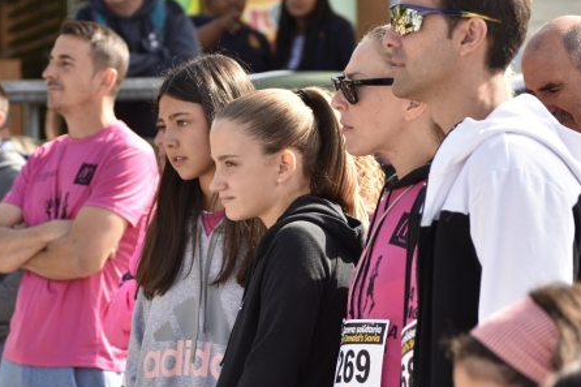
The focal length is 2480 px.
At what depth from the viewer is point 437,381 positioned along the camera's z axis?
468cm

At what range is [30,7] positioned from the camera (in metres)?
28.2

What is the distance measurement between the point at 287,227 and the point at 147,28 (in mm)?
7640

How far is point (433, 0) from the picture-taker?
5.27 metres

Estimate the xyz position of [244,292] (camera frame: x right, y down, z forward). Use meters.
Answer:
(-0.13, 0.29, 7.17)

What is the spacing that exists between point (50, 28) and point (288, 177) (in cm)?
2067

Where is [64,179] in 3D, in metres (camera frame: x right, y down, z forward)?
(-0.94, -0.06, 10.25)

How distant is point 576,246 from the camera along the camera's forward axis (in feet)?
15.9

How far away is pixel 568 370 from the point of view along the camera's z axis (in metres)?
3.32

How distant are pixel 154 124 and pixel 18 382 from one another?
417 centimetres

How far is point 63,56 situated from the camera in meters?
10.5

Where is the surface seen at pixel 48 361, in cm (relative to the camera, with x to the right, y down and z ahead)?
(-96, 67, 983)

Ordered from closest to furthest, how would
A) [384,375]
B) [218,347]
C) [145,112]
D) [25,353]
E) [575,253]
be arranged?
[575,253] → [384,375] → [218,347] → [25,353] → [145,112]

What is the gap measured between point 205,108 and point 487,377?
4311mm

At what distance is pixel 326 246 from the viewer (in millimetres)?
6575

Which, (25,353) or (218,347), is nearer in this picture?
(218,347)

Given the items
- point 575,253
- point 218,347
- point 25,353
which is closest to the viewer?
point 575,253

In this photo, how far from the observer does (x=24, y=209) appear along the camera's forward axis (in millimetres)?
10419

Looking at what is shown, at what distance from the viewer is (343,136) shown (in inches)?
271

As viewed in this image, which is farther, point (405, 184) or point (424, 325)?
point (405, 184)

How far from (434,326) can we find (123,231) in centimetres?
523

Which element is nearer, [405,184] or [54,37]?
[405,184]

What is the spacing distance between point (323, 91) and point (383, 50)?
0.92m
